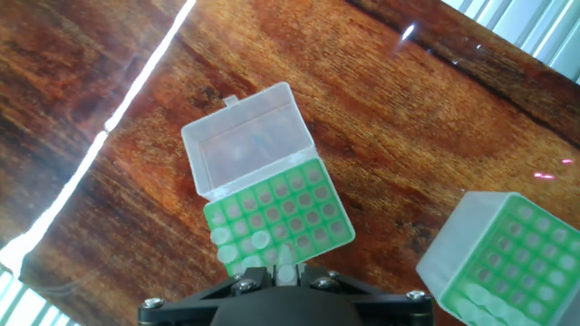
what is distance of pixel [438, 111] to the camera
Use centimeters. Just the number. 50.6
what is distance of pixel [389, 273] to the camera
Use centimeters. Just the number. 50.7
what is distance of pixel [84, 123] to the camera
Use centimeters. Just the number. 54.0
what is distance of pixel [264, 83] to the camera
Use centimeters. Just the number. 52.3
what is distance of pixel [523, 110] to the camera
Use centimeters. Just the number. 49.9
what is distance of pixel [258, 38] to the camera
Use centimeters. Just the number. 52.5
